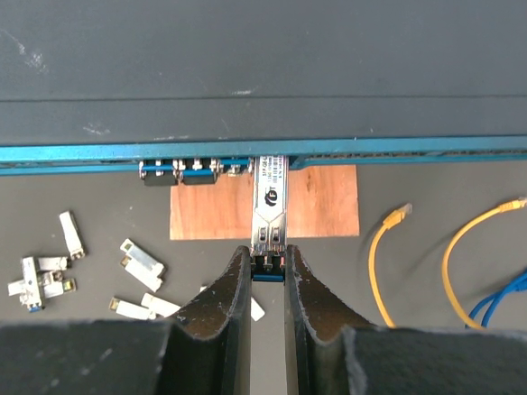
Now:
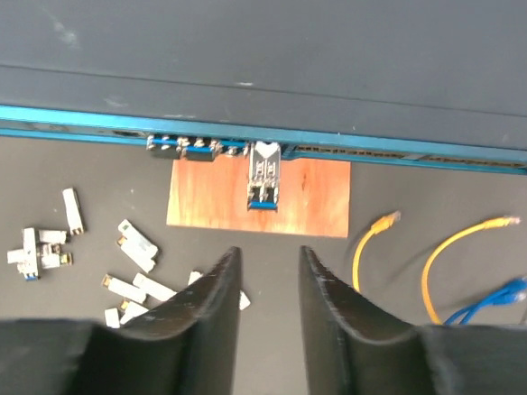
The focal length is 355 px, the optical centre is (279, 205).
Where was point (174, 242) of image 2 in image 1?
[179, 257]
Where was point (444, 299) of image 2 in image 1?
[466, 289]
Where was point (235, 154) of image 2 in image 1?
[238, 173]
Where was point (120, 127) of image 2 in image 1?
[106, 157]
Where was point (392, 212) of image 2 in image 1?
[403, 205]
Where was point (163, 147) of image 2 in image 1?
[157, 173]
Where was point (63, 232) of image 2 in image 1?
[64, 258]
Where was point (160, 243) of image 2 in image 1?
[165, 259]
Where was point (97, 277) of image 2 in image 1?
[104, 301]
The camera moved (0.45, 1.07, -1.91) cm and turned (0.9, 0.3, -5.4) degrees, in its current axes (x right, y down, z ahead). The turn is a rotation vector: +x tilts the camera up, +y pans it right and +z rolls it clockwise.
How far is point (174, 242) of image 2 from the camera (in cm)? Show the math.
Match in image 1: (179, 257)
Lens distortion: small
Without the rotation = (179, 257) rotated by (-0.9, -0.3, 5.4) degrees = (172, 253)
Parallax in y = 253 - 242 = 11 px
Pixels from centre = 253 - 205 = 48 px
Depth = (focal length × move down - pixels from centre × move ahead) / parallax = (355 × 1.07 - 48 × (-1.91)) / 11 = (379.85 - (-91.68)) / 11 = 471.53 / 11 = 42.9 cm
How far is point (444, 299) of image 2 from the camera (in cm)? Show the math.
Match in image 1: (466, 289)
Lens distortion: small
Without the rotation = (466, 289) rotated by (-0.9, -0.3, 5.4) degrees = (455, 312)
Parallax in y = 312 - 299 = 13 px
Pixels from centre = 312 - 205 = 107 px
Depth = (focal length × move down - pixels from centre × move ahead) / parallax = (355 × 1.07 - 107 × (-1.91)) / 13 = (379.85 - (-204.37)) / 13 = 584.22 / 13 = 44.9 cm
